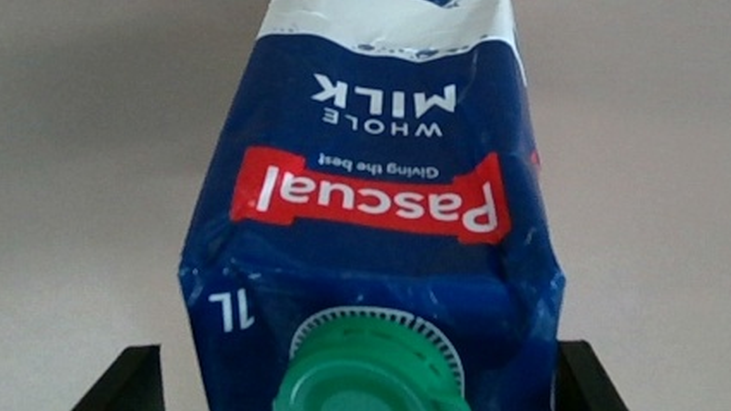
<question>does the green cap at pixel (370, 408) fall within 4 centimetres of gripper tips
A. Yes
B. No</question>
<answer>B. No</answer>
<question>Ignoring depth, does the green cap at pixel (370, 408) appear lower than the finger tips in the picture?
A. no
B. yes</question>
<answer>B. yes</answer>
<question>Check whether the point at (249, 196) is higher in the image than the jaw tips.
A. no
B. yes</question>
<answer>B. yes</answer>
